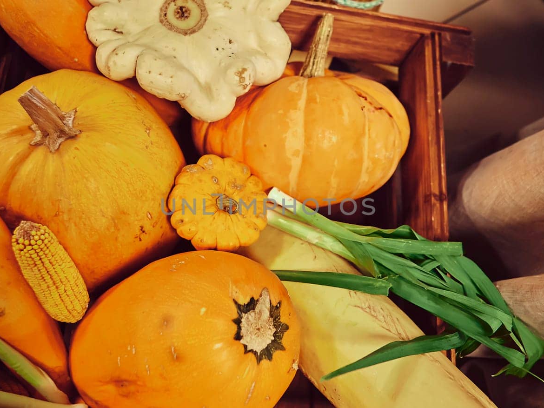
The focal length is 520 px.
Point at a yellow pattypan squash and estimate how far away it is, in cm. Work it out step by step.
Pixel: (218, 204)
Edge pixels: (175, 182), (262, 228)
Size in pixels = √((262 − 175)² + (228 − 182)²) = 98 px
Real size ≈ 11.0 cm
Depth = focal length × real size / size in pixels = 520 × 11.0 / 98 = 58.4 cm
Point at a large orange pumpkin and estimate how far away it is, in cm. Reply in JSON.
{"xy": [81, 170], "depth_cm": 49.0}
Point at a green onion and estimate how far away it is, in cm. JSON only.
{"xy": [422, 289], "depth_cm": 55.1}
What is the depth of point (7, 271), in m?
0.455
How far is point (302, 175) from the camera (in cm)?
59.9
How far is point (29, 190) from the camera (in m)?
0.487
